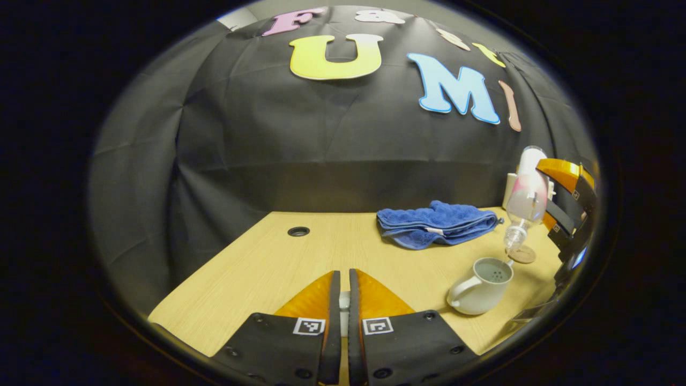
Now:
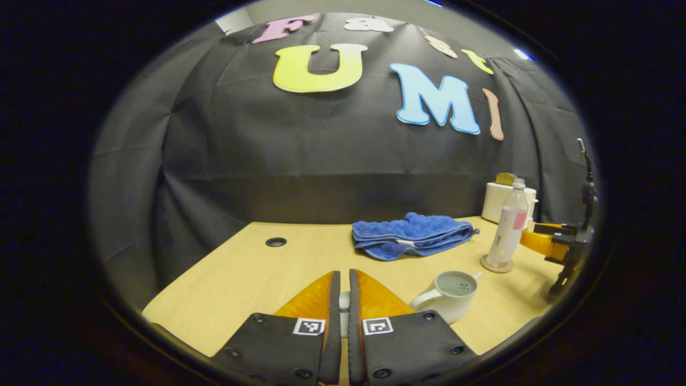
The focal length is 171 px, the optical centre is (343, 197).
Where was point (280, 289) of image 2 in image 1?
[306, 280]
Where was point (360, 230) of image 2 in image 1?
[387, 217]
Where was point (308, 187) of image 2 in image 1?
[332, 175]
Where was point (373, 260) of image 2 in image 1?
[402, 249]
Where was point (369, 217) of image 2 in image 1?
[395, 205]
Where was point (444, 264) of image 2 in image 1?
[471, 254]
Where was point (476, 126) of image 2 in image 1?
[496, 116]
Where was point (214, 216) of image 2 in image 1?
[232, 207]
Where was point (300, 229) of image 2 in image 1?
[324, 218]
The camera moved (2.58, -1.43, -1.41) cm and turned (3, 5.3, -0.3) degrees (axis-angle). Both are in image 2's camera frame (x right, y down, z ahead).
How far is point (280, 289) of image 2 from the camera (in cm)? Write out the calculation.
Same point in image 1: (306, 280)
Lens distortion: too large to triangulate
Depth by eye ≈ 23.4 cm
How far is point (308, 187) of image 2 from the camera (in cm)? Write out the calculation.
Same point in image 1: (332, 175)
Lens distortion: small
Corrected for the turn = (332, 175) rotated by (-3, -5.3, 0.3) degrees = (316, 184)
Shift in x = 316 − 308 = 8 px, too small to triangulate
Depth by eye ≈ 51.6 cm
